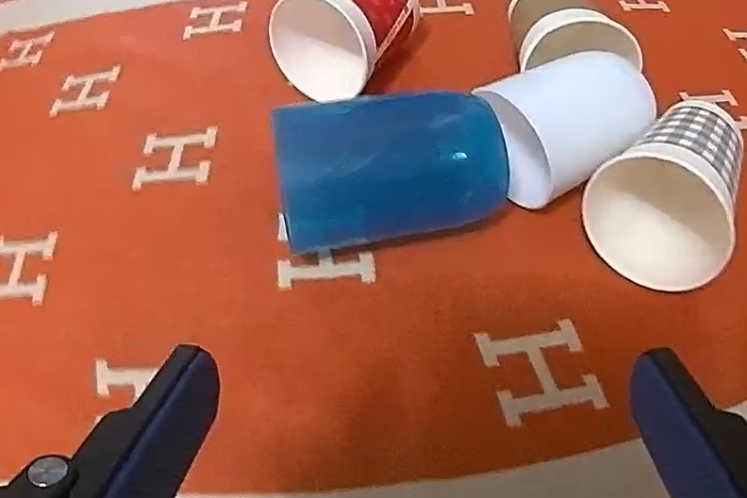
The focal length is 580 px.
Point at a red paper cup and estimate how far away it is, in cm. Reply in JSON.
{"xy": [334, 34], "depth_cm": 32.3}
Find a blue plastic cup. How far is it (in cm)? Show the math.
Pixel: (365, 170)
Endpoints: (278, 181), (506, 153)
Apparent size = √((506 − 278)² + (181 − 153)²) = 230 px
Physical size ≈ 10.3 cm
Distance = focal length × physical size ÷ apparent size = 580 × 10.3 ÷ 230 = 26.0 cm
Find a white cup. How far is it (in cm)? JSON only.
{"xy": [658, 208], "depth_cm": 26.5}
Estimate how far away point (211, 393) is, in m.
0.107
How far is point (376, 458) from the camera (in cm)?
21.2
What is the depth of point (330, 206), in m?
0.243
